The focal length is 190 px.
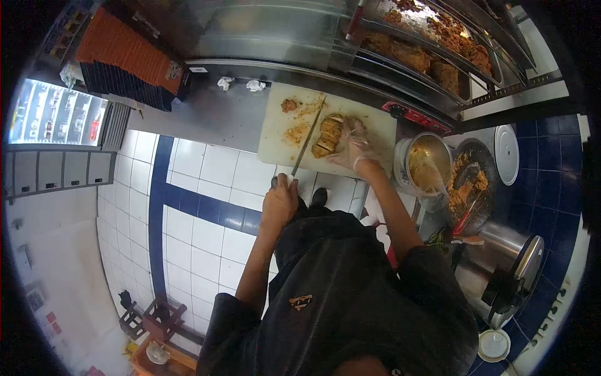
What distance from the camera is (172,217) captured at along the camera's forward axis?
136.6cm

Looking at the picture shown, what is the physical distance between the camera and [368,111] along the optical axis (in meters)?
0.520

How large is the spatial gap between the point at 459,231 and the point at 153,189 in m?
2.041

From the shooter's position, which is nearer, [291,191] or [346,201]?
[291,191]

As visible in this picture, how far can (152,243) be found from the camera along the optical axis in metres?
1.413

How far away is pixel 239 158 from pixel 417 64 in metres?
1.269

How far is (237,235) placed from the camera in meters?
1.421

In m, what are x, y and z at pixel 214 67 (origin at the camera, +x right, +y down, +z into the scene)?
(-0.295, -0.403, 0.511)

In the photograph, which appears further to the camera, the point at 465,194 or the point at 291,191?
the point at 465,194

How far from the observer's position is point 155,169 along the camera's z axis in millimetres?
1344

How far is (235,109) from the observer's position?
0.527 m

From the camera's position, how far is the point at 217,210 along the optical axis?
1380mm

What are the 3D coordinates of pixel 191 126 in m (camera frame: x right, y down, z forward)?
(-0.361, -0.197, 0.536)

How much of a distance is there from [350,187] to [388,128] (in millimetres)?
936

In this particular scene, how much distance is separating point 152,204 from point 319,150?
1.662 metres

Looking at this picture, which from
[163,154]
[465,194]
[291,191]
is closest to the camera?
[291,191]

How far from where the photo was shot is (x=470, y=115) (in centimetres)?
37.5

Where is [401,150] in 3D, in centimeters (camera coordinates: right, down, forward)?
(29.9, -10.9, 51.4)

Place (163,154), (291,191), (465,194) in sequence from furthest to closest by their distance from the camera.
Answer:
(163,154) > (465,194) > (291,191)

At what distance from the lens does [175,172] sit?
135.9 centimetres

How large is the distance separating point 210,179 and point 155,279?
54.51 inches

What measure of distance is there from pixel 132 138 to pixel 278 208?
73.49 inches
